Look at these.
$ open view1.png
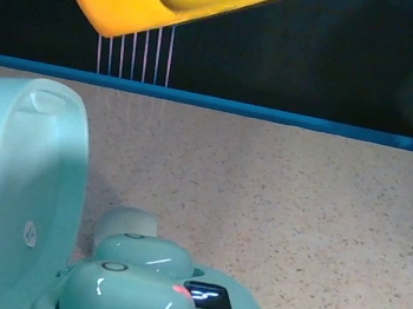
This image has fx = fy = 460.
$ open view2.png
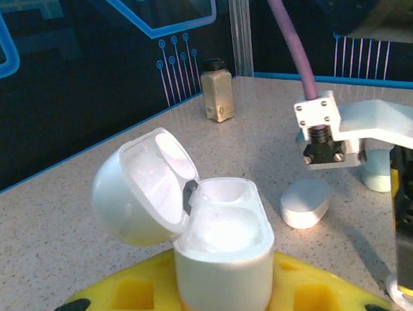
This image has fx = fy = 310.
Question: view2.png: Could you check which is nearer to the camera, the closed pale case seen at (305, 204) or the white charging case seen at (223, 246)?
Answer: white charging case

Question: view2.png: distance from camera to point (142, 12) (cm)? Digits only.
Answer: 60.7

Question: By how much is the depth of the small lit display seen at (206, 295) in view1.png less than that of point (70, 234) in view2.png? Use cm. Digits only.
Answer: 26.2

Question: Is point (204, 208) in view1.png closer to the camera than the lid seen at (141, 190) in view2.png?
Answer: Nope

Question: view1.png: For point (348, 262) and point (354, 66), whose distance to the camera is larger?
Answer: point (354, 66)

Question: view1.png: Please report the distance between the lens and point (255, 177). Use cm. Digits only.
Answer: 45.6

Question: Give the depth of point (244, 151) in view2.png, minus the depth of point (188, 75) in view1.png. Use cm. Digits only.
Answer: -23.4

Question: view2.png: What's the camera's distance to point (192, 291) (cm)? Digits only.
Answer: 5.9

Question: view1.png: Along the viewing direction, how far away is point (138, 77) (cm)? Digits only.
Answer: 69.5

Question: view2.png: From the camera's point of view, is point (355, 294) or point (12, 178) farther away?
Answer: point (12, 178)

